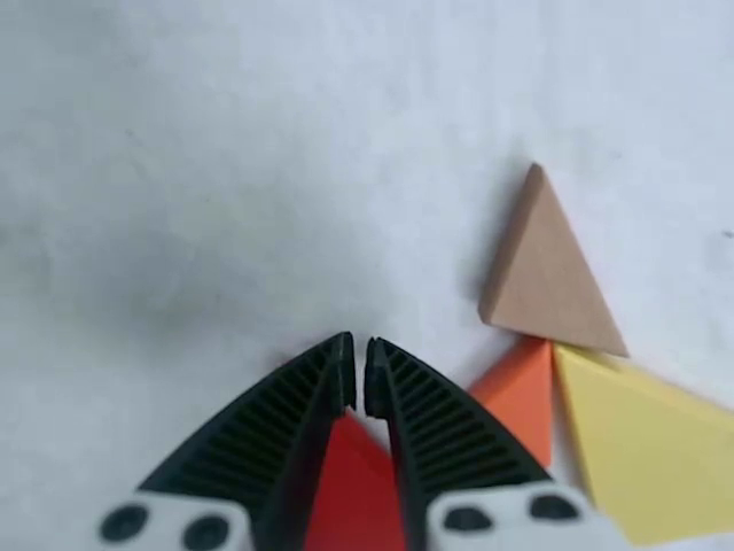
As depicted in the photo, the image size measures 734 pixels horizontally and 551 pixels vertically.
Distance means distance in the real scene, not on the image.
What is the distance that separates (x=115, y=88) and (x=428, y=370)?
0.09m

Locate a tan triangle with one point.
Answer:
(545, 270)

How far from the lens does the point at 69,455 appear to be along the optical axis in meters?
0.14

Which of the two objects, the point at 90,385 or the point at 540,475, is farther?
the point at 90,385

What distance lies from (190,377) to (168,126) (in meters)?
0.06

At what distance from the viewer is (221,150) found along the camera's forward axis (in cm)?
10.7

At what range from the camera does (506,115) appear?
3.99 inches

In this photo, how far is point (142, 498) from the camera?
0.251 ft

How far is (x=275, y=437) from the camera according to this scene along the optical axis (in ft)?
0.30

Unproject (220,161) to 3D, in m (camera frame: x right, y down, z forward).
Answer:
(-0.033, -0.024, 0.108)

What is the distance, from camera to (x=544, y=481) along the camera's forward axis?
8.1 cm

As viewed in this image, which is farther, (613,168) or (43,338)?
(43,338)

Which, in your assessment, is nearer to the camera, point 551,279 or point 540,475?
point 540,475

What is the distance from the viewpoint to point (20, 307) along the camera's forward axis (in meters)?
0.12

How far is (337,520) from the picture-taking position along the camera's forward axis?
0.463ft

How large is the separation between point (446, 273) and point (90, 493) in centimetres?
12.3

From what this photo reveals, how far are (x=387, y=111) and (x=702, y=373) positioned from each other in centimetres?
9.6

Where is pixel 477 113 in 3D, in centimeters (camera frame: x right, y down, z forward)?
(1.9, -3.2, 10.1)
